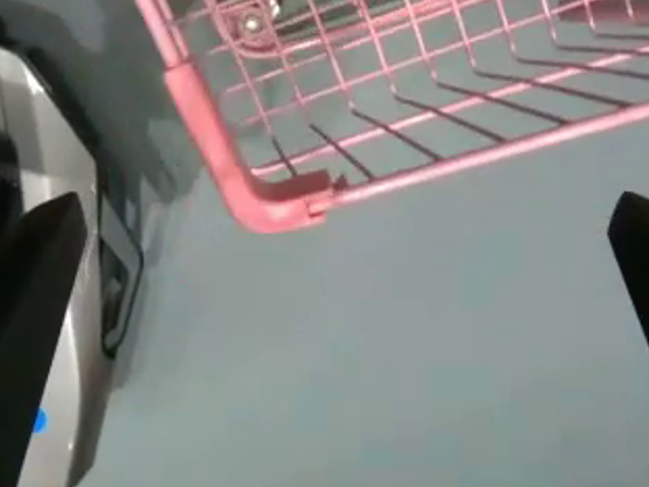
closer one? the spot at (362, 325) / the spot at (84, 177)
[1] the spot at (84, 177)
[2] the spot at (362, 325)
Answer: 1
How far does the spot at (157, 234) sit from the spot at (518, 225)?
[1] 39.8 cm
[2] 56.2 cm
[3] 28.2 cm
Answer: 2
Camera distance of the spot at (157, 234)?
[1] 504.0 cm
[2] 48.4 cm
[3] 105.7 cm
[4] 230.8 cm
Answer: 3
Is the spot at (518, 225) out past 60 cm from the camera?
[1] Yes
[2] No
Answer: 1
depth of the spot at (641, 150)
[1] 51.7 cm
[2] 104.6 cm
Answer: 2
